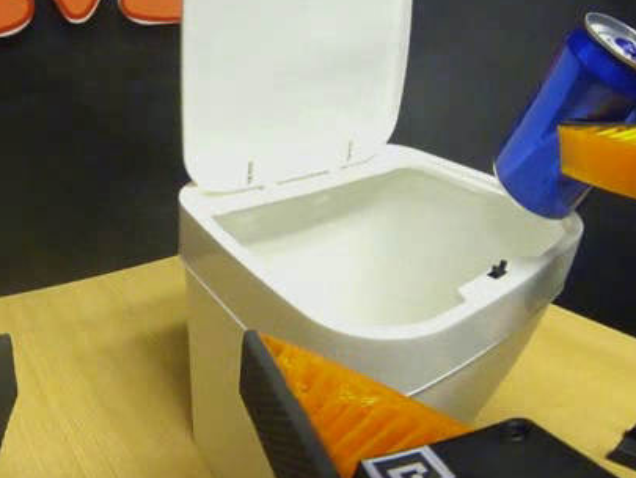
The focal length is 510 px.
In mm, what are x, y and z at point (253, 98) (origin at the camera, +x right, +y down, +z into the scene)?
(-39, -101, 308)

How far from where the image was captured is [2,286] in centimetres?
49.8

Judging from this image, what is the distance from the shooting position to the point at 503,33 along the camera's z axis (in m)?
0.88

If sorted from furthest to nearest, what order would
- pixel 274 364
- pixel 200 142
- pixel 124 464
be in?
1. pixel 124 464
2. pixel 200 142
3. pixel 274 364

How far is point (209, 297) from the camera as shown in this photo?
28.9cm

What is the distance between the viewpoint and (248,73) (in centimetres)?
29.5

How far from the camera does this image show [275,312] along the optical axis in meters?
0.23

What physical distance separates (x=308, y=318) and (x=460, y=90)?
0.77 m

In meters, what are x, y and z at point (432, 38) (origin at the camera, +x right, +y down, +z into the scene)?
(0.203, -0.334, 0.732)

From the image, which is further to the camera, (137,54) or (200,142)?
(137,54)

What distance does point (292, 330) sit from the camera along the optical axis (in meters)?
0.22

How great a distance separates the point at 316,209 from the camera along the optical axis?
0.39 metres

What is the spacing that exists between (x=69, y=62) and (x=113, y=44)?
51 millimetres

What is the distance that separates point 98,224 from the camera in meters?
0.54

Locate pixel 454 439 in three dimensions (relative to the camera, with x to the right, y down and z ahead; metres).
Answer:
(0.032, 0.048, 0.096)

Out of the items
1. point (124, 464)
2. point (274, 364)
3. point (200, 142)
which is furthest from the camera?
point (124, 464)

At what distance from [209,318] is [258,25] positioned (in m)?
0.20

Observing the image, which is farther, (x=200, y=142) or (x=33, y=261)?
(x=33, y=261)

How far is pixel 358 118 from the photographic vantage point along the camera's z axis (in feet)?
1.24

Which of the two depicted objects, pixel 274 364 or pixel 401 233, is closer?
pixel 274 364

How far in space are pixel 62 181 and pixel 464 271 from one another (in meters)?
0.41

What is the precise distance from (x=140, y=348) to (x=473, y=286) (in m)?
0.40

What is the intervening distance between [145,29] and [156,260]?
0.33 m
